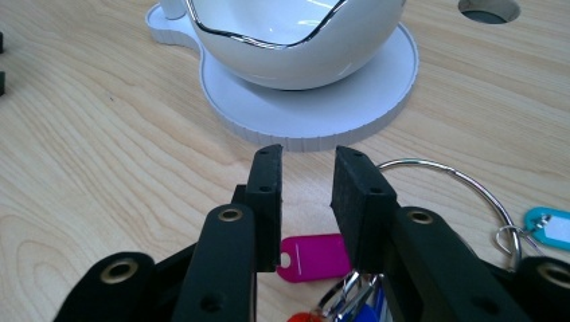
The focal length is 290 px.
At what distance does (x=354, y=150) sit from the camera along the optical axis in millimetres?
101

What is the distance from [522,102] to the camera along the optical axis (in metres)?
0.200

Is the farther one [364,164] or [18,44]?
[18,44]

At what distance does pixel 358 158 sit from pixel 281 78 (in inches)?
3.58

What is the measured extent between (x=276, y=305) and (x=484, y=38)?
26.0cm

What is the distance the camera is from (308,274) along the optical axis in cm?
14.0

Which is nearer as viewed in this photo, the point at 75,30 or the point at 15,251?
the point at 15,251

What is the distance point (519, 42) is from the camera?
9.15 inches

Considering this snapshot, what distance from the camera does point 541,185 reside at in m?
0.168

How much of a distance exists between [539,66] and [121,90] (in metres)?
0.332

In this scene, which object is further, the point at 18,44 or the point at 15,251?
the point at 18,44

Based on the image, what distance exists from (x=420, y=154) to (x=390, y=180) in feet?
0.092

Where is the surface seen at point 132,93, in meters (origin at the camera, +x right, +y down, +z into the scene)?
(-0.129, -0.057, 0.246)

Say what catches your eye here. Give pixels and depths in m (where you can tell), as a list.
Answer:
- wire ring (456,184)
- white bowl (296,40)
- teal tag (551,226): 0.153 m
- pink tag (316,256): 0.144 m

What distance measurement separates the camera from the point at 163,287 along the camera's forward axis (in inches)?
2.49

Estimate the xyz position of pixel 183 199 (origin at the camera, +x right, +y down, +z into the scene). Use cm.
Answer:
(-6.4, 2.5, 18.6)

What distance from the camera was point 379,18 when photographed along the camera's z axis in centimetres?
14.9

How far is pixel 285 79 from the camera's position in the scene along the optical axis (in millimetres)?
169
